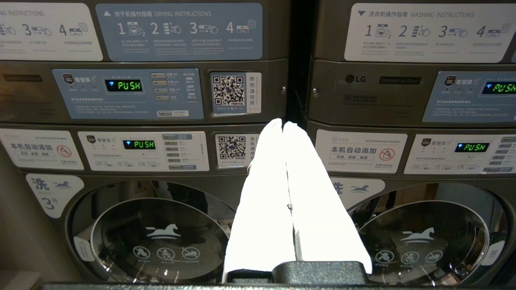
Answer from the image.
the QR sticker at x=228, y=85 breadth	2.5 inches.
